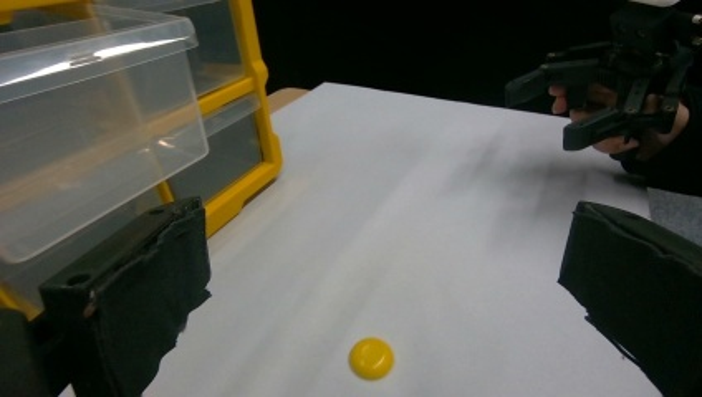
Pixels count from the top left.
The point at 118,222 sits 271 millimeters from the camera.
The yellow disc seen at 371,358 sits 235 millimeters from the camera.
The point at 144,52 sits 164 millimeters from the camera.
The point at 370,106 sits 574 millimeters from the camera.
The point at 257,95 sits 351 millimeters from the camera.
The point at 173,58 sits 187 millimeters from the camera.
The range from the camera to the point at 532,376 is 225 millimeters.
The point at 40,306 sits 239 millimeters from the camera.
